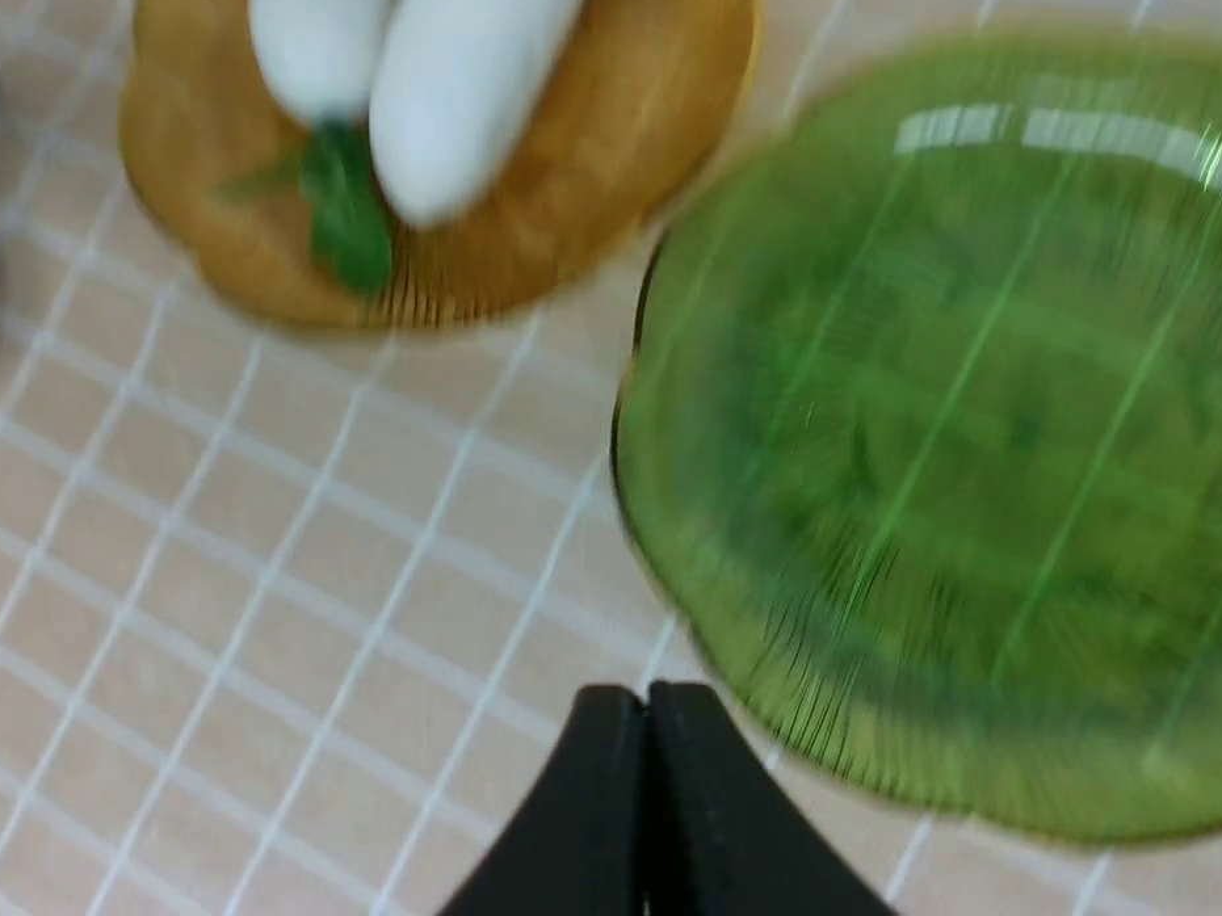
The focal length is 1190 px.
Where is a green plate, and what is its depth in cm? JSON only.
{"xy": [1025, 429], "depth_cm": 37.3}
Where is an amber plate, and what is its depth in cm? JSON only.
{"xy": [658, 142], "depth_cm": 42.1}
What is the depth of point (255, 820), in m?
0.419
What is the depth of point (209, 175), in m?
0.456
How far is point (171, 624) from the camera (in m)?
0.443
